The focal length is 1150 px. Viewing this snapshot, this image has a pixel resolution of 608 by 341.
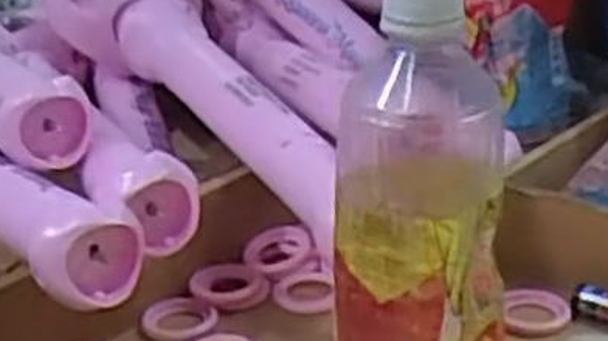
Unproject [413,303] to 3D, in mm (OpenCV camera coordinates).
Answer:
(44, 53, 461)

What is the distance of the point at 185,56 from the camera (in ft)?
2.151

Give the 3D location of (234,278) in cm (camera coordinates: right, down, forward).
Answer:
(-3.6, 5.6, 59.7)

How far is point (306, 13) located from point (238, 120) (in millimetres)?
123

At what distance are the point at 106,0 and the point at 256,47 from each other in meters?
0.098

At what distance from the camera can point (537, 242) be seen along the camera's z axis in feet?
1.926

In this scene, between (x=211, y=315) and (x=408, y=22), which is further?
(x=211, y=315)

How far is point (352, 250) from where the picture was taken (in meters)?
0.465

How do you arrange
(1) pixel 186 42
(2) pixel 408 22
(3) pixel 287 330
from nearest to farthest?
(2) pixel 408 22, (3) pixel 287 330, (1) pixel 186 42

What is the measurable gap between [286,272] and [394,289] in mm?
151

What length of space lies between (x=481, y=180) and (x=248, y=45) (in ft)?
0.869

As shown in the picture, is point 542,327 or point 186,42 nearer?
point 542,327

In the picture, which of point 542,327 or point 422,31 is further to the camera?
point 542,327

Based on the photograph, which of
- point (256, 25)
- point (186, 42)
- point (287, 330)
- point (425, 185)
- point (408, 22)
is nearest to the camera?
point (408, 22)

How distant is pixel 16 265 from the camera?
524 millimetres

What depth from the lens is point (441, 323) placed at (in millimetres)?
462

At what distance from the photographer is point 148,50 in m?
0.688

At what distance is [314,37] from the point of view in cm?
69.4

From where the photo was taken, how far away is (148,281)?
2.014ft

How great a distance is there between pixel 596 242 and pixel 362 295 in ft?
0.519

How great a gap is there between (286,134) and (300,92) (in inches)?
2.72

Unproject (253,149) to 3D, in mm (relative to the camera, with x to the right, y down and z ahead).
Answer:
(-26, -11, 599)

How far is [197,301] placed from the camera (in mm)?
578
